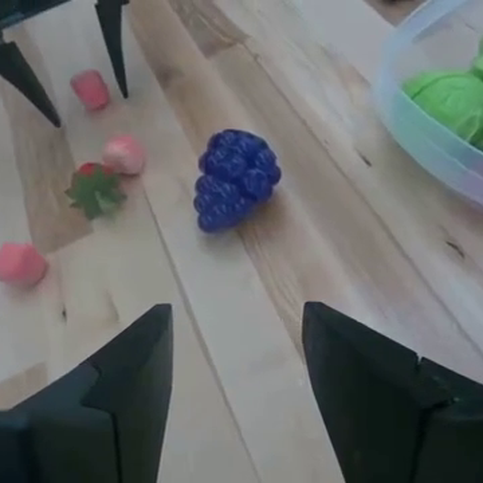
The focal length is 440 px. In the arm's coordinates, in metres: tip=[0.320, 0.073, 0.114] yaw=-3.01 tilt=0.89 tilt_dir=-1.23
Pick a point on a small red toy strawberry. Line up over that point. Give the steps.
Small red toy strawberry: at (95, 195)
Going straight down, the gripper lands at: (280, 403)
Error right in the image: about -0.110 m
Error up in the image: about 0.133 m
Image right, in the arm's axes = (cos(yaw), sin(yaw)) = (cos(-3.01), sin(-3.01)) = (-0.991, -0.131)
Image up, in the arm's axes = (-sin(yaw), cos(yaw)) = (0.131, -0.991)
Move = error right * image right + error up * image up = -0.110 * (-0.991, -0.131) + 0.133 * (0.131, -0.991) = (0.126, -0.117) m
New position = tip + move = (0.320, 0.073) + (0.126, -0.117) = (0.446, -0.044) m
Length of the move = sqrt(0.126^2 + (-0.117)^2) = 0.172 m
Lined up already (within 0.02 m)? 0.172 >= 0.02, so no
